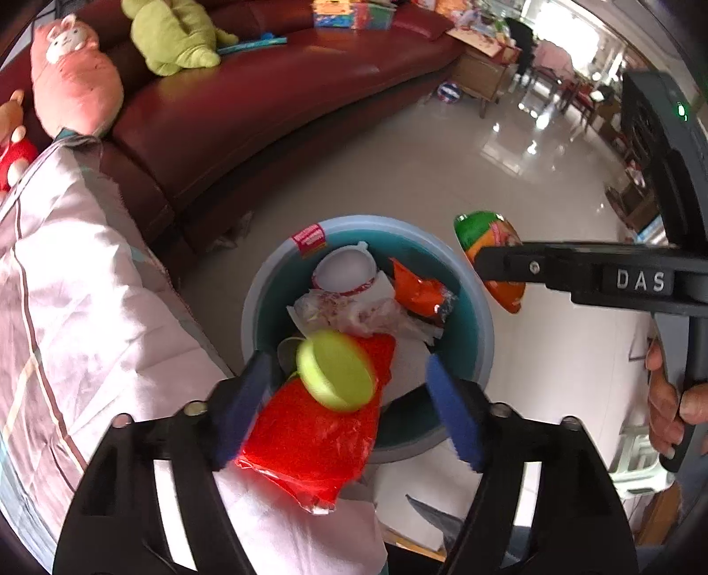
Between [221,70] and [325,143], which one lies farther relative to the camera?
[325,143]

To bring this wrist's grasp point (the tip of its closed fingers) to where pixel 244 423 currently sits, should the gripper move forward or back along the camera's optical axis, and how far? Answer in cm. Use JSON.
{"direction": "back", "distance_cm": 4.8}

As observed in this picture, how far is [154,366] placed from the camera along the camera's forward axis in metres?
0.13

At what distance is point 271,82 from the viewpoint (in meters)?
0.47

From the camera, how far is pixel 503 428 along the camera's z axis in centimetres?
6.6

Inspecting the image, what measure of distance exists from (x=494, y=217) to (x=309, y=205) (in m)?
0.75

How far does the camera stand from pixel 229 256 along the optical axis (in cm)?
72.0

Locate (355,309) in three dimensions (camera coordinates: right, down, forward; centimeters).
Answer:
(0.8, 2.1, 26.5)

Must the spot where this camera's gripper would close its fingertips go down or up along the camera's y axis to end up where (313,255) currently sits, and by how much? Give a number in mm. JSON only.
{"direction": "up", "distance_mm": 69}

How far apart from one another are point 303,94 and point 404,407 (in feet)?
2.11

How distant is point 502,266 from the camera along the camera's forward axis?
12.2 cm

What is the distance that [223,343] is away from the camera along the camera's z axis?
0.62 meters

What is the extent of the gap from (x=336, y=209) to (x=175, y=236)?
50.6 centimetres

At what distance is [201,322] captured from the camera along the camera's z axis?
63.0cm

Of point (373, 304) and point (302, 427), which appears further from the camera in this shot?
point (373, 304)

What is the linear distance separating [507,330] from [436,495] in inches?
20.26

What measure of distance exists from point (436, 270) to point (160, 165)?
462 millimetres

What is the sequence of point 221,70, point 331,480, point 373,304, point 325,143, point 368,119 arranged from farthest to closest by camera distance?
point 368,119
point 325,143
point 221,70
point 373,304
point 331,480

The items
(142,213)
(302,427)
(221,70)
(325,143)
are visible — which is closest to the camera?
(302,427)

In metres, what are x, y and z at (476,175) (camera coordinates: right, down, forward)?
(0.575, -0.494, 1.034)

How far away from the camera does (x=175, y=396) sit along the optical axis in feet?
0.42

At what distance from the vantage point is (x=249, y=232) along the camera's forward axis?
0.76 meters

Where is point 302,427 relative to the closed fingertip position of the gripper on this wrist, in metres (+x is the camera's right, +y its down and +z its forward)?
(-0.025, 0.044, 0.009)

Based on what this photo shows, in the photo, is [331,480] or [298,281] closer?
[331,480]

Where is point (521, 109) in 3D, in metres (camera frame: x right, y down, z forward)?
(1.592, -1.630, 1.700)

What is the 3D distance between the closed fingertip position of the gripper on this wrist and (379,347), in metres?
0.12

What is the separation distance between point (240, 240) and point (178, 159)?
381mm
